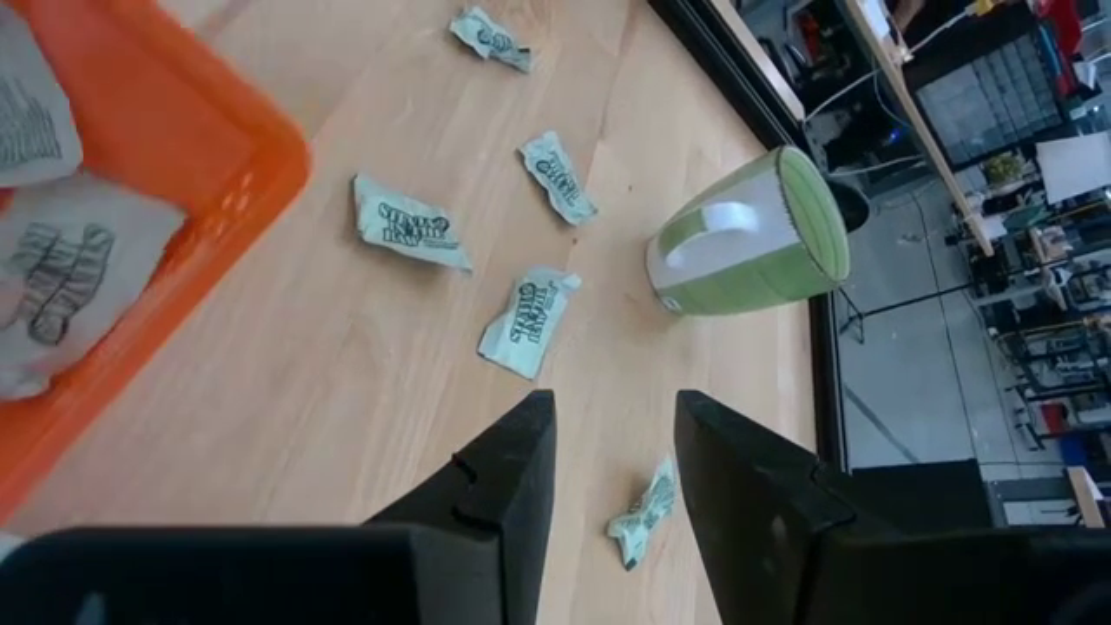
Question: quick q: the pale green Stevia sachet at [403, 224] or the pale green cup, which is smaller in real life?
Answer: The pale green Stevia sachet.

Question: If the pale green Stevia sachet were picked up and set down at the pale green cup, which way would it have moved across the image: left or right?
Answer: Right.

